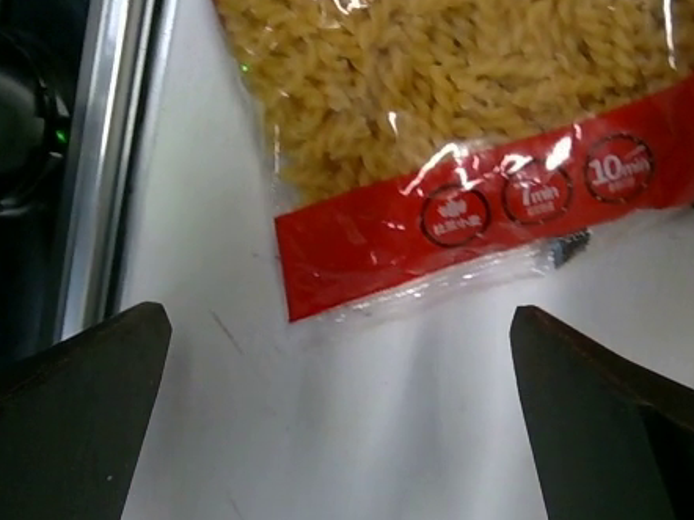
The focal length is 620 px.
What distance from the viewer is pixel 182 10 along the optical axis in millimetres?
218

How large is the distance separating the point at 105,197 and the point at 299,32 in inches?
3.71

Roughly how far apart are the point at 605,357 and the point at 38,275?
7.63 inches

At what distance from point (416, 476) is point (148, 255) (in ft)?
0.431

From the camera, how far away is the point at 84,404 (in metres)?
0.108

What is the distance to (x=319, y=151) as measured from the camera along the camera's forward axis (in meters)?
0.195

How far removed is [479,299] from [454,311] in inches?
0.41

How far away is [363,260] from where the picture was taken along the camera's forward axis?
20.5 cm

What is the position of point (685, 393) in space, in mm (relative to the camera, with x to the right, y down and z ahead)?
(50, 20, 90)

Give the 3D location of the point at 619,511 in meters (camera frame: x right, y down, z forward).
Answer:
(0.039, 0.036, 0.087)

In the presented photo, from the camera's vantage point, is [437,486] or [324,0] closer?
[324,0]

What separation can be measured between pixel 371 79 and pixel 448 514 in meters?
0.165

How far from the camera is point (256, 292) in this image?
0.755 feet

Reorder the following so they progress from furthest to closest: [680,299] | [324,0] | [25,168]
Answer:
[680,299]
[25,168]
[324,0]

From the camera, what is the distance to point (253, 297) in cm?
23.0

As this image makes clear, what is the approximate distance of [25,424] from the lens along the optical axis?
9.0 centimetres

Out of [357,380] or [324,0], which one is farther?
[357,380]

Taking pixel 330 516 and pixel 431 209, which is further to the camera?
pixel 330 516

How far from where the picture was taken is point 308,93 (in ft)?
0.612

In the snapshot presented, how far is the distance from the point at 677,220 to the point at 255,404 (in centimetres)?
17.1

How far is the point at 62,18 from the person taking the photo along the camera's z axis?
210 millimetres

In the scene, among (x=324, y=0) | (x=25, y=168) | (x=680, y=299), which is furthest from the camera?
(x=680, y=299)

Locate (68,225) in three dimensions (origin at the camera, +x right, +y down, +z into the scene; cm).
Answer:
(-9.9, -1.2, 21.9)
